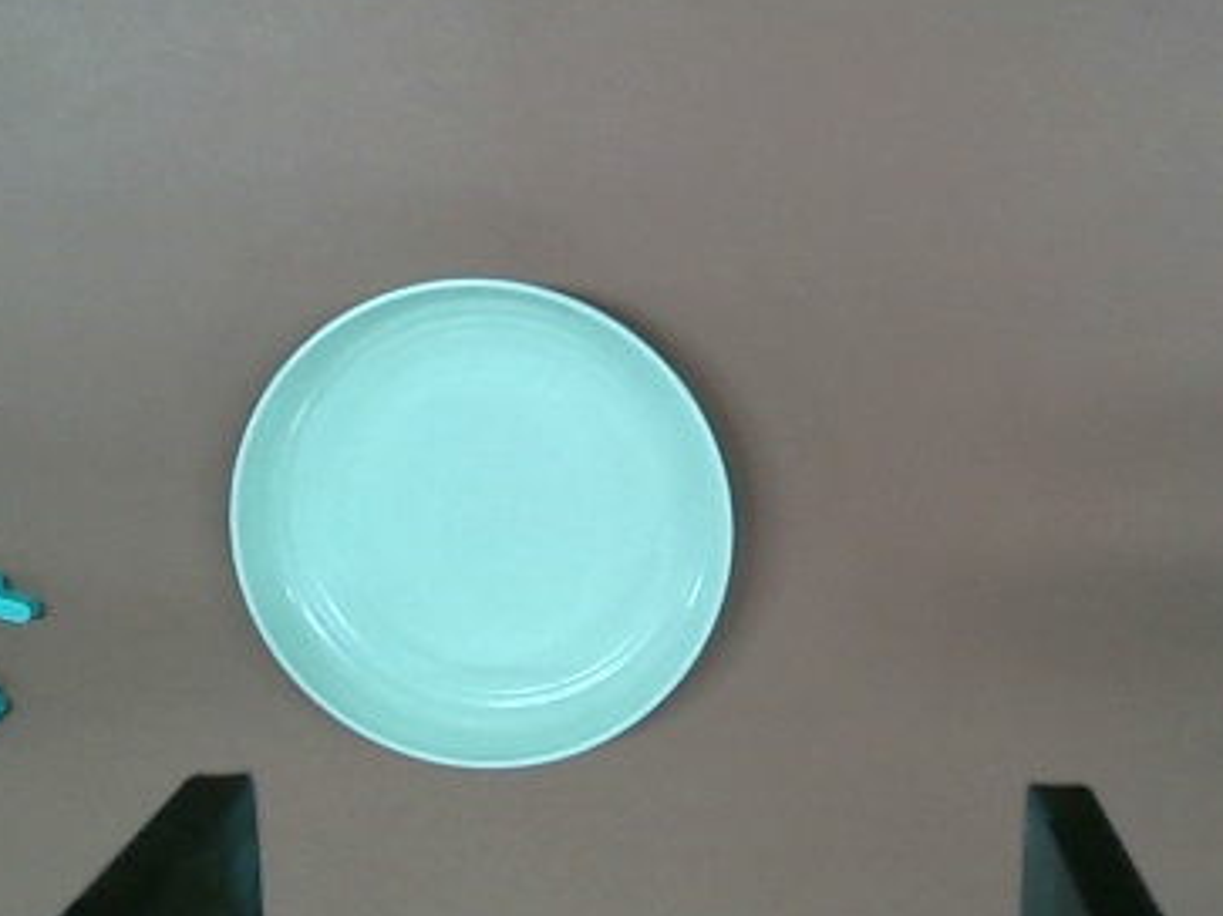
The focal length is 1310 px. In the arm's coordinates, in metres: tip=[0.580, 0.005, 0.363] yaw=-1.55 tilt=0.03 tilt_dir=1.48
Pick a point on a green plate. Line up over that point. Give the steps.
Green plate: pixel (483, 527)
Spot straight below the gripper: (728, 384)
Offset right in the picture ≈ -0.100 m
Offset up in the picture ≈ -0.057 m
Picture right, in the arm's axes = (cos(yaw), sin(yaw)) = (cos(-1.55), sin(-1.55)) = (0.021, -1.000)
Picture up, in the arm's axes = (-sin(yaw), cos(yaw)) = (1.000, 0.021)
Move = offset right × picture right + offset up × picture up = -0.100 × (0.021, -1.000) + (-0.057) × (1.000, 0.021) = (-0.059, 0.099) m
Goal = tip + move = (0.580, 0.005) + (-0.059, 0.099) = (0.521, 0.104) m
Distance to move = √((-0.059)² + 0.099²) = 0.115 m
Lined up before moving (within 0.02 m)? 0.115 ≥ 0.02, so no
